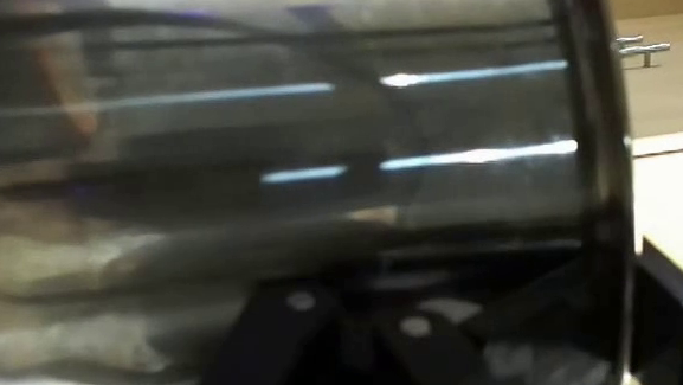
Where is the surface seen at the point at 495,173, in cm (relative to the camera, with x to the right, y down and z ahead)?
(2.4, -0.3, 13.6)

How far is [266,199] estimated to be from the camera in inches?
5.21

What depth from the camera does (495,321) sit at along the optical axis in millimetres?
125

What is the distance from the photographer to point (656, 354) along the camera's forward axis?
0.455 ft

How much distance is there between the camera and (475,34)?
137 millimetres

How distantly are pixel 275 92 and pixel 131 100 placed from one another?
0.067 ft

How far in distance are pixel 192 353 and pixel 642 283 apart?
0.075 meters

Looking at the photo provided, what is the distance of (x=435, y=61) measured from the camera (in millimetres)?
136

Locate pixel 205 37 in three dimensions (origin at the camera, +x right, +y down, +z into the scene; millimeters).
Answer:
(-20, -23, 134)

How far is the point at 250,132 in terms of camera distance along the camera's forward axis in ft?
0.434

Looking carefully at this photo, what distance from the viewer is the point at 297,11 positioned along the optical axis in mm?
136

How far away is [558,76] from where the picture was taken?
137 mm

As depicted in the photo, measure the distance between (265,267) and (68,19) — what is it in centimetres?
4.6

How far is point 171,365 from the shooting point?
13.6 cm

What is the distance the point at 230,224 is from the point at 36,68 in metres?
0.035

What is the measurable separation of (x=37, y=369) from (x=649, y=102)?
1.059 meters

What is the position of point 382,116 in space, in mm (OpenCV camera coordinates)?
(7, -12, 134)
